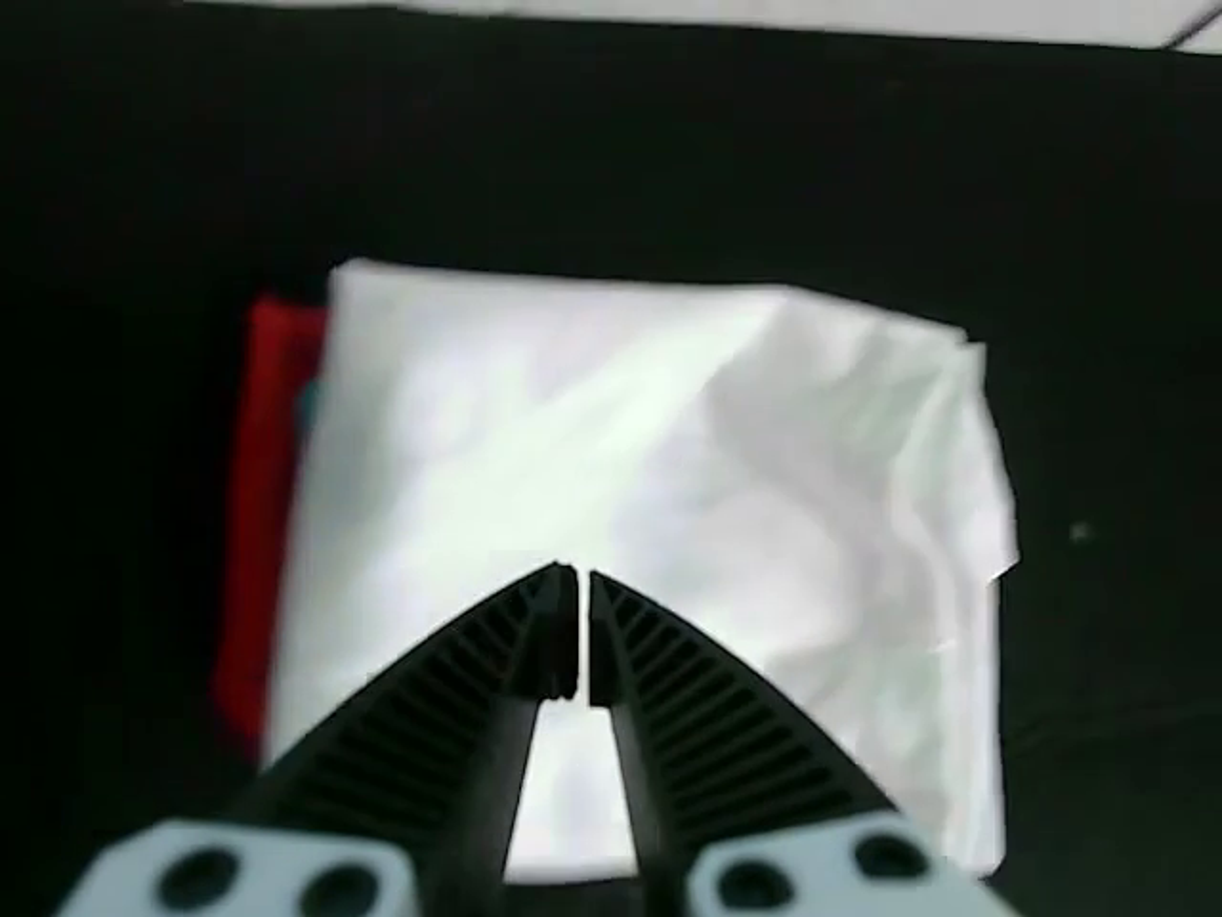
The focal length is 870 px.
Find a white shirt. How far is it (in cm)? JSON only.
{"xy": [669, 461], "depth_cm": 27.3}
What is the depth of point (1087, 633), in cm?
31.4
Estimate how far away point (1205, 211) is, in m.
0.371
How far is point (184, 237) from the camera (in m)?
0.298
